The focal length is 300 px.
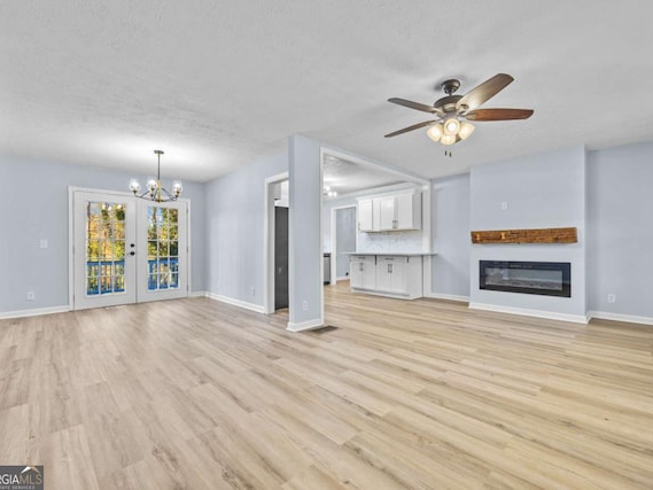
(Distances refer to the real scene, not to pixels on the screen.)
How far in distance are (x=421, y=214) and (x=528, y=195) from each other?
7.17ft

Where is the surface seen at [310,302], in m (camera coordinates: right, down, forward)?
(-0.21, 0.78, 4.12)

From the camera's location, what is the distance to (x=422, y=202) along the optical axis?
6568 mm

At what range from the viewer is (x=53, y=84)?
2775 millimetres

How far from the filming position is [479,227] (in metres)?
5.22

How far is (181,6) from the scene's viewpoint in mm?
1850

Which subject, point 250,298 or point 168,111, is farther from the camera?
point 250,298

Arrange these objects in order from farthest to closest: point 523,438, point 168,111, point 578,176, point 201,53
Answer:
point 578,176 → point 168,111 → point 201,53 → point 523,438

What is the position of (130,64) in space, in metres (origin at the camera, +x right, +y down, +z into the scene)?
(-1.54, -1.42, 2.46)

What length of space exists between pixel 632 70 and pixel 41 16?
4284mm

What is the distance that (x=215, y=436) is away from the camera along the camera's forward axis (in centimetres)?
178

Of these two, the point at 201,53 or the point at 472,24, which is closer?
the point at 472,24

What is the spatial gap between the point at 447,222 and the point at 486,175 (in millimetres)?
1342

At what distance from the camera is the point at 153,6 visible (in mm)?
1853

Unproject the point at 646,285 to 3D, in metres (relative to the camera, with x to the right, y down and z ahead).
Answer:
(4.42, 0.56, 4.02)

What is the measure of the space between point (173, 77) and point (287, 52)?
108 cm

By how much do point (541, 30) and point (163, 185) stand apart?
6446 mm

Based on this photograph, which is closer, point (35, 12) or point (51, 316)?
point (35, 12)

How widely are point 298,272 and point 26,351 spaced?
116 inches

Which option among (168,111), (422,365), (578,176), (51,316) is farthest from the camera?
(51,316)

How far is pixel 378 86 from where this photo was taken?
2.70 m

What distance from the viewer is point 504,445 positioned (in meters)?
1.63

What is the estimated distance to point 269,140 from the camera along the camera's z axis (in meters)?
4.18
